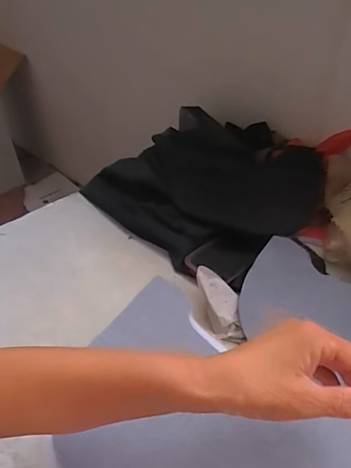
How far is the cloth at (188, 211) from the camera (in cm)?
74.1
